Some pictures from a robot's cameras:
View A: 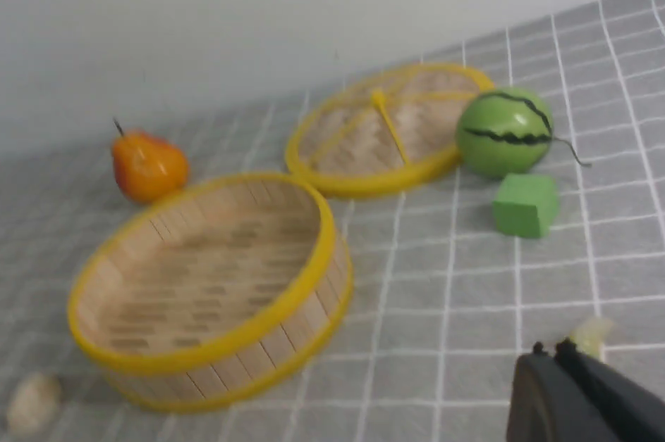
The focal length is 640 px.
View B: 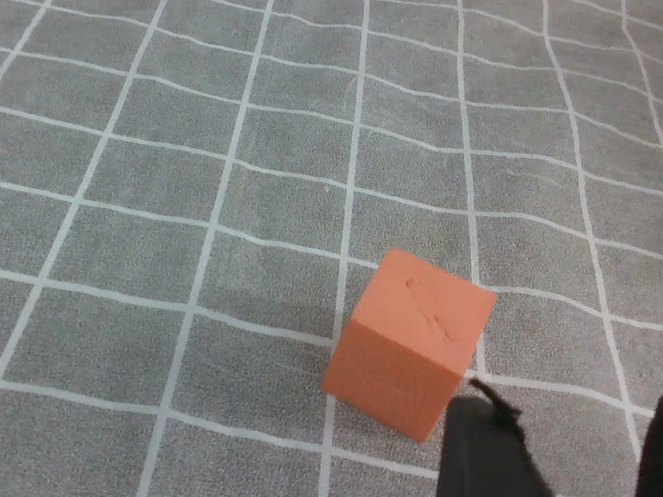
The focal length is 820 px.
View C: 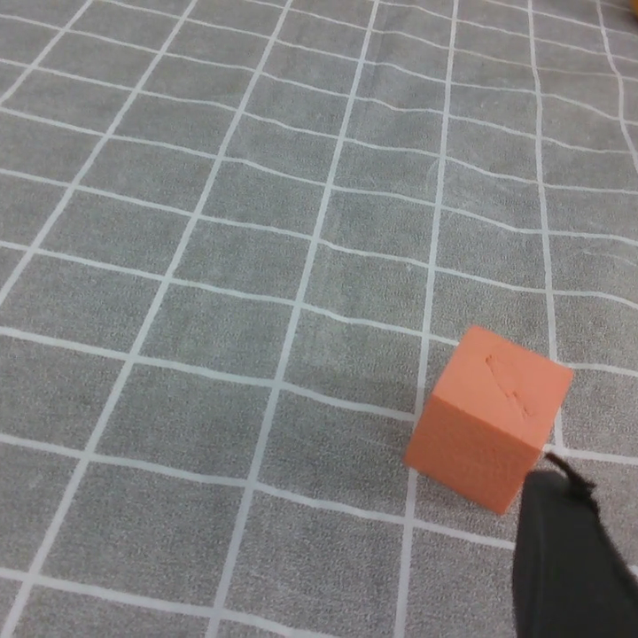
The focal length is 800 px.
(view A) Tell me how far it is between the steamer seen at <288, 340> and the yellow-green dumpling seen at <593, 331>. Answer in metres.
0.197 metres.

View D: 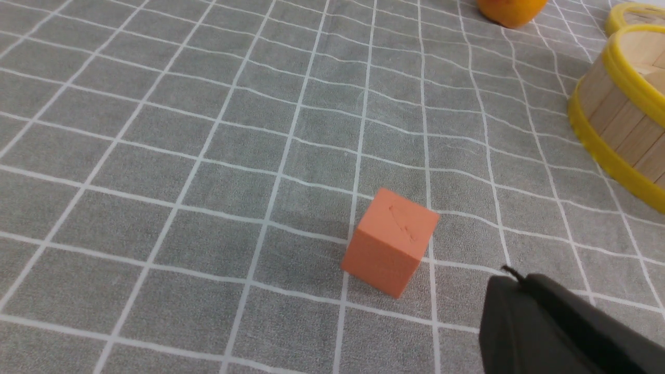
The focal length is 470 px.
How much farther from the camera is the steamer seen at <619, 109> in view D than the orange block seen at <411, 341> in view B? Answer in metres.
0.133 metres.

